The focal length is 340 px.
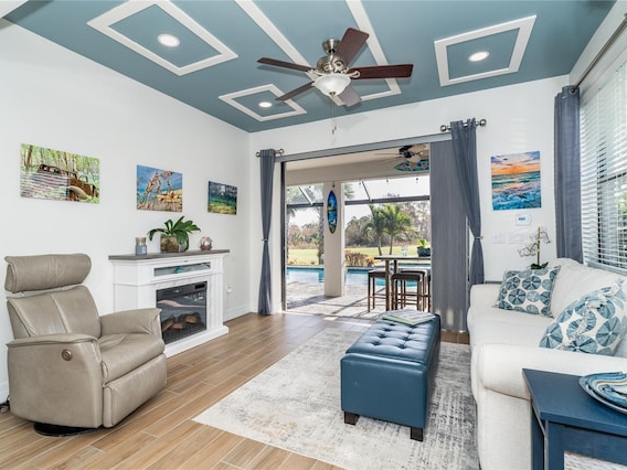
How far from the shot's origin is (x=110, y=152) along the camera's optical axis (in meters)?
3.43

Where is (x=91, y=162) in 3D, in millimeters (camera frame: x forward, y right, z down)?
(3225, -2200, -714)

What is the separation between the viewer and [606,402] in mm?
1200

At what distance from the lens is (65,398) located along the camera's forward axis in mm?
2045

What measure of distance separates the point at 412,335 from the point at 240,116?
3937mm

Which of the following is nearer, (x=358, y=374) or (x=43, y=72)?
(x=358, y=374)

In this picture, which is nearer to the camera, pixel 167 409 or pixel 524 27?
pixel 167 409

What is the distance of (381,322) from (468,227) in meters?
2.16

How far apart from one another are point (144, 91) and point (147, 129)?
1.44ft

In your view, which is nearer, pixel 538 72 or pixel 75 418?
pixel 75 418

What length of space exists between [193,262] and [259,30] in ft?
8.44

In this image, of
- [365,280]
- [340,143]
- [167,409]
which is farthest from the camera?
[365,280]

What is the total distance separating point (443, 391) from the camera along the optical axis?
273cm

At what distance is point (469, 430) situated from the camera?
85.9 inches

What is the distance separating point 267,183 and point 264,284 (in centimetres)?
166

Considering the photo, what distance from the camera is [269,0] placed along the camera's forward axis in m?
2.52

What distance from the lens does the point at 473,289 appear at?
366cm

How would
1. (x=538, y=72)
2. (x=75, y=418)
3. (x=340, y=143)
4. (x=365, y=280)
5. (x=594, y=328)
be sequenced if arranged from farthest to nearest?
1. (x=365, y=280)
2. (x=340, y=143)
3. (x=538, y=72)
4. (x=75, y=418)
5. (x=594, y=328)

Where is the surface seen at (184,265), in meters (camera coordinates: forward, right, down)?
(3.88, -1.51, 0.36)

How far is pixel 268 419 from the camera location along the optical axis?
231 centimetres

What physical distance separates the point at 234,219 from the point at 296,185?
9.62 ft

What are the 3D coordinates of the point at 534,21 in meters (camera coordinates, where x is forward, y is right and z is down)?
(2.89, 1.83, -1.78)

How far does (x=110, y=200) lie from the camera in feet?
11.2
